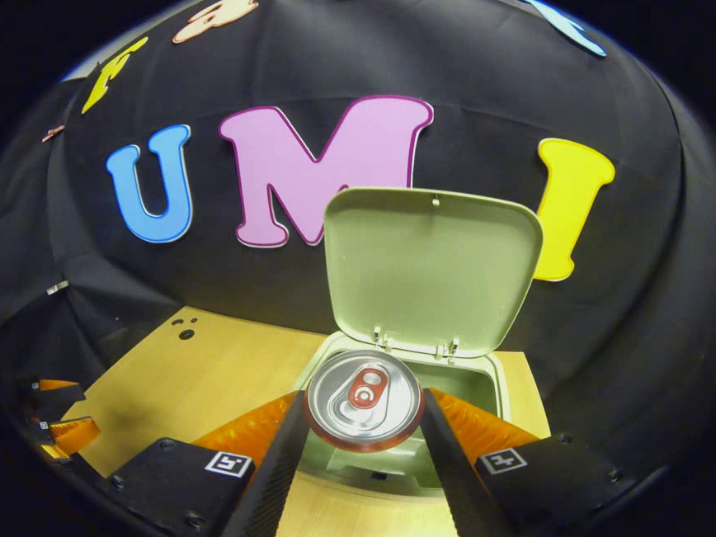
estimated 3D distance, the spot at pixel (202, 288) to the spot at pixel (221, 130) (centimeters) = 47.7
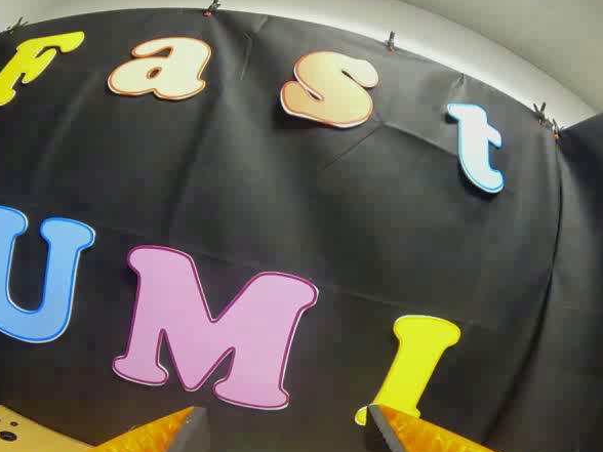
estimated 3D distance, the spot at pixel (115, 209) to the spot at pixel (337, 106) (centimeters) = 48.1
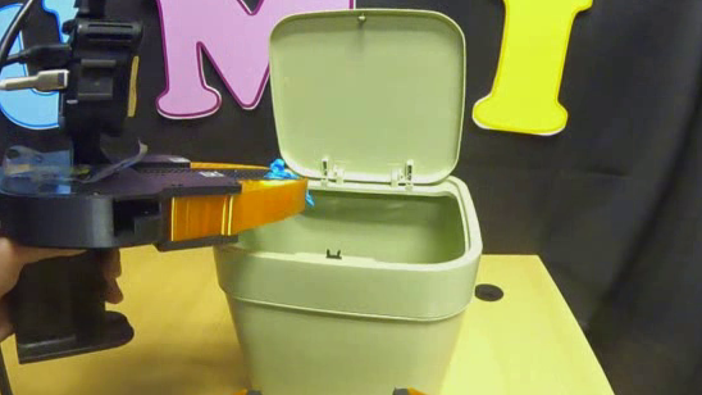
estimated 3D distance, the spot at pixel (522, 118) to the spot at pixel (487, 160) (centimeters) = 9.6
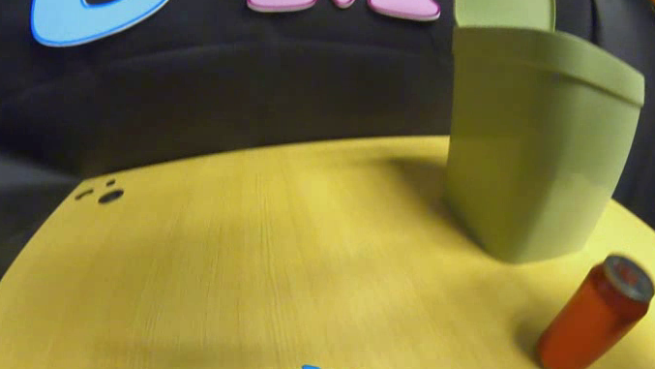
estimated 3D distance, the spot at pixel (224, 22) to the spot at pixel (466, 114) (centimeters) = 39.0
